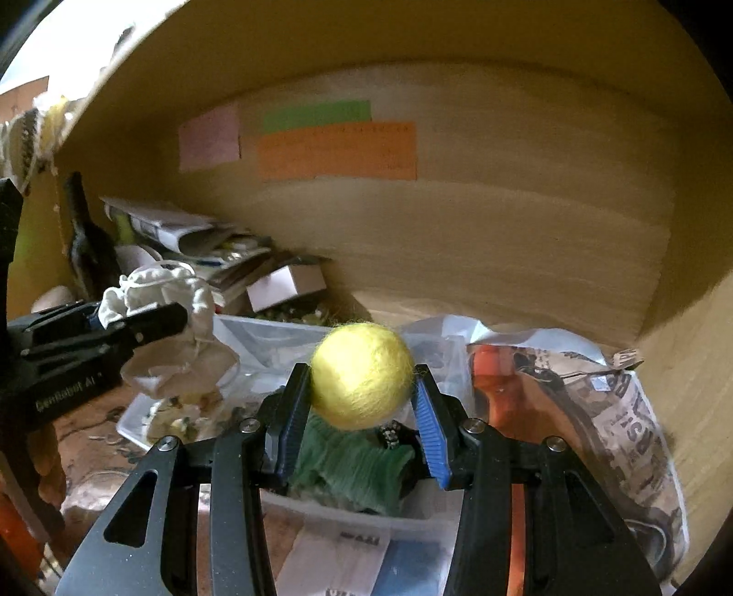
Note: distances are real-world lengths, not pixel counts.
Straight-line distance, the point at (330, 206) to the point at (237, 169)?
6.1 inches
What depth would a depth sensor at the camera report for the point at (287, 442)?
2.9 inches
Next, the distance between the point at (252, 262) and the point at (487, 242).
10.7 inches
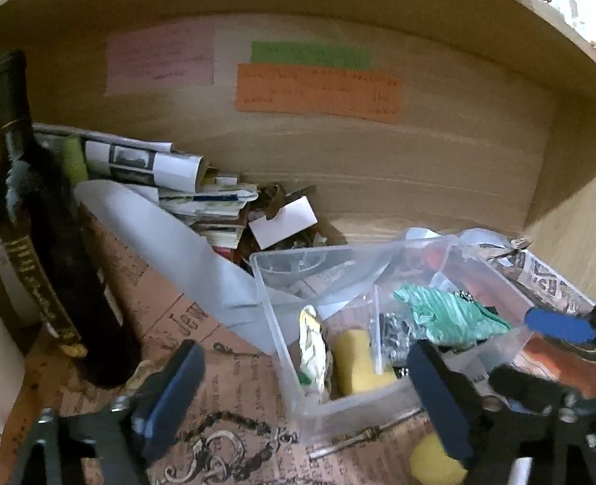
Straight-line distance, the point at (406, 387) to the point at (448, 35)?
16.1 inches
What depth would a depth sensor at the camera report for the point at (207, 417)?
7.6 inches
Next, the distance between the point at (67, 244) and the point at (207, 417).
6.7 inches
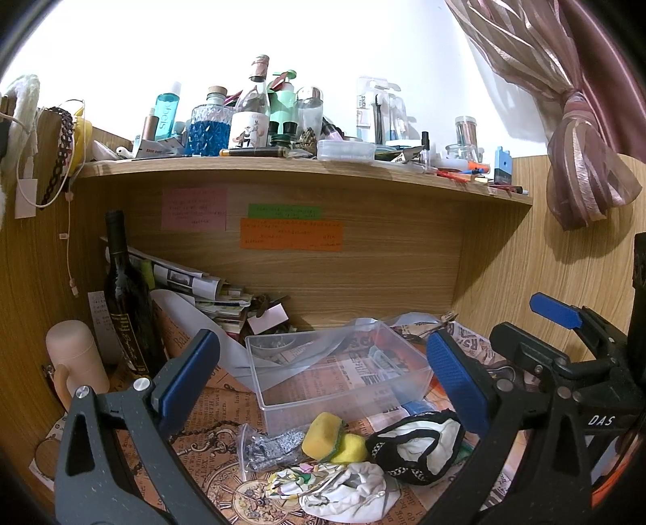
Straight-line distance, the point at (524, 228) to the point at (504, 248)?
2.7 inches
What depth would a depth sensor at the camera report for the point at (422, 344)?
21.2 inches
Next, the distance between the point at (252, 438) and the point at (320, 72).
25.9 inches
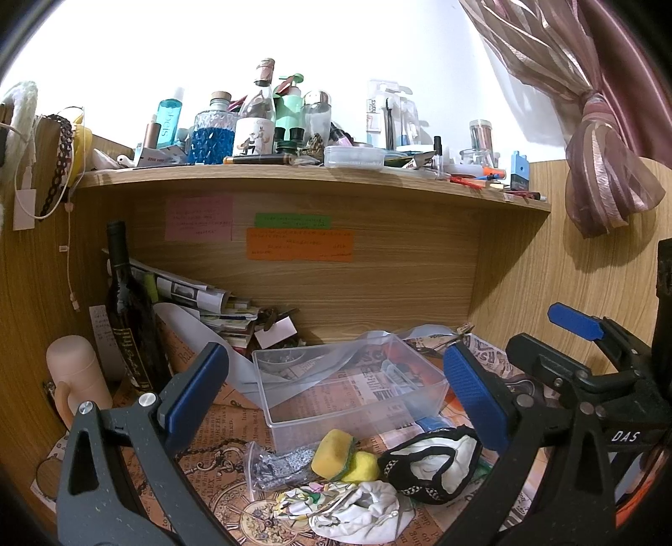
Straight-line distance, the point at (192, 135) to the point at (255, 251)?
10.2 inches
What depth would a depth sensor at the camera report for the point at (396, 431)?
12.1 inches
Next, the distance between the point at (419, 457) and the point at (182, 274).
19.9 inches
